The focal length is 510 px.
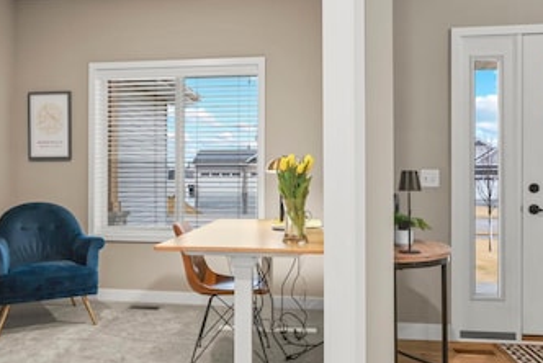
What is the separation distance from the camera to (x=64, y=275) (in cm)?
366

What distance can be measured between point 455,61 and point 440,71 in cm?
11

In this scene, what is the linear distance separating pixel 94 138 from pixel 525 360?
12.5 ft

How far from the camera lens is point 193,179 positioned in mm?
4660

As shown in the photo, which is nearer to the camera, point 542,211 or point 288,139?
point 542,211

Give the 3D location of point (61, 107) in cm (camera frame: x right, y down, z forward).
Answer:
(-195, -69, 463)

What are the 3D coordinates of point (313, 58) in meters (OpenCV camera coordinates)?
(0.35, -1.06, 4.40)

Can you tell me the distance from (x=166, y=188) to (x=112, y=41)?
1.44 meters

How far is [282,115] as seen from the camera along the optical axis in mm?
4446

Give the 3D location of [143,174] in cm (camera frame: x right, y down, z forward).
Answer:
(-121, -7, 472)

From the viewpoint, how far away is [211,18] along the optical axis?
178 inches

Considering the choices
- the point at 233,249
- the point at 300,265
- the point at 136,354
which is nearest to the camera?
the point at 233,249

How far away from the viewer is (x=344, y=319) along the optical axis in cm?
188

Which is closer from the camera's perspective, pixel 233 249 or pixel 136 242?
pixel 233 249

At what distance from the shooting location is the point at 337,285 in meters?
1.90

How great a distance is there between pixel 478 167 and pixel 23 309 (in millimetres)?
3831

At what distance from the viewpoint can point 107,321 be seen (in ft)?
12.9

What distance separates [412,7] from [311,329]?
248cm

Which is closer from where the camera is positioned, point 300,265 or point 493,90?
point 493,90

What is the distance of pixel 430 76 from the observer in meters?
3.74

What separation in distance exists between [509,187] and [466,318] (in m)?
0.98

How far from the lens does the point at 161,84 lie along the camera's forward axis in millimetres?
4681

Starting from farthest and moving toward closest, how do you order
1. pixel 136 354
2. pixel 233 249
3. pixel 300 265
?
pixel 300 265 > pixel 136 354 > pixel 233 249
